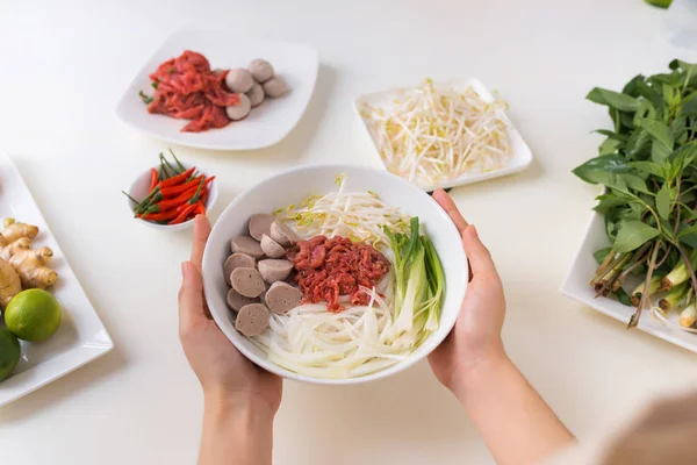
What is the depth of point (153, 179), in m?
0.72
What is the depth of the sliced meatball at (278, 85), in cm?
82.7
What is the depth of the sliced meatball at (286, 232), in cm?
59.6
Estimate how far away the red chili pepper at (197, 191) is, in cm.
70.6
